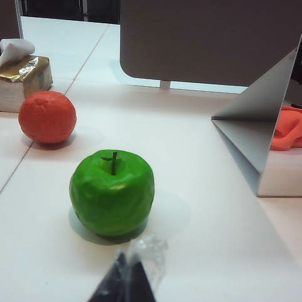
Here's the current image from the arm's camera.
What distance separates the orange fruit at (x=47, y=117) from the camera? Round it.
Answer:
14 inches
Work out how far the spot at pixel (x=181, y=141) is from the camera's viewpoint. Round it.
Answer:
18 inches
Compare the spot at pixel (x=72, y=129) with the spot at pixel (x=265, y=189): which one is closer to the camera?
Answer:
the spot at pixel (x=265, y=189)
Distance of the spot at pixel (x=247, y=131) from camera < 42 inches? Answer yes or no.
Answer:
yes
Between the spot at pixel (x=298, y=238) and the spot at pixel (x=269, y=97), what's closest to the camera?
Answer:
the spot at pixel (x=298, y=238)
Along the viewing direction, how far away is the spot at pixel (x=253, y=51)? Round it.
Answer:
23 inches
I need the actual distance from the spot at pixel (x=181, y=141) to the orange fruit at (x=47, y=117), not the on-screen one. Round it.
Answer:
8 inches
